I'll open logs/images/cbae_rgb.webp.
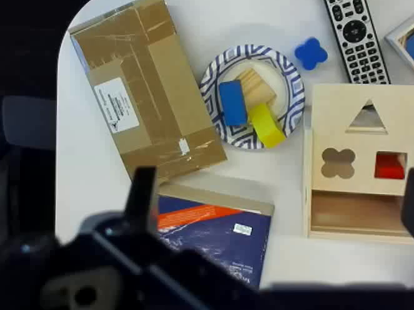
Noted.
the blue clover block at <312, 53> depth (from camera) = 60.5 centimetres
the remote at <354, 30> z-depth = 59.9 centimetres
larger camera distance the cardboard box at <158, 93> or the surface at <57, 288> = the cardboard box at <158, 93>
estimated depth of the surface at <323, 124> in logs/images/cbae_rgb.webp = 53.9 centimetres
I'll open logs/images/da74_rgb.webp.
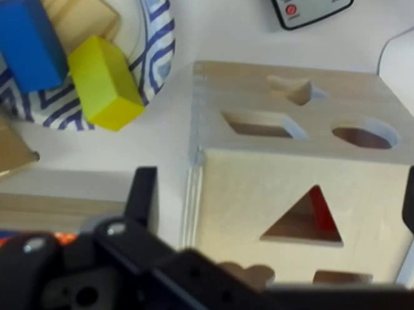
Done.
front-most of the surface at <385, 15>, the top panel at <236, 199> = the top panel at <236, 199>
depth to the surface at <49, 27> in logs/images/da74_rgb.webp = 30.1 centimetres
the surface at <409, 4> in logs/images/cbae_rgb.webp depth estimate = 60.5 centimetres
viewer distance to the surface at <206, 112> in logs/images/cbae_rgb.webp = 63.4 centimetres
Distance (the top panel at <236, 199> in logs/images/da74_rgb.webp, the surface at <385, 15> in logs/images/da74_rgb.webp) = 18.2 centimetres
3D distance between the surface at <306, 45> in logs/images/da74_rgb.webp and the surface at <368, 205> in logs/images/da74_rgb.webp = 13.9 centimetres
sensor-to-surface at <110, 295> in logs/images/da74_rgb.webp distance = 11.8 centimetres
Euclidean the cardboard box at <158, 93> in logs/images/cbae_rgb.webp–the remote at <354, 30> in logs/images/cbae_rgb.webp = 27.4 centimetres
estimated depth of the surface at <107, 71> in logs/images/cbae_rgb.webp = 64.0 centimetres
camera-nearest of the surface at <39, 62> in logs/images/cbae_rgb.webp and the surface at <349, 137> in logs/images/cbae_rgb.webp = the surface at <349, 137> in logs/images/cbae_rgb.webp
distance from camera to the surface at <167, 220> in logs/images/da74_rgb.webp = 41.8 centimetres
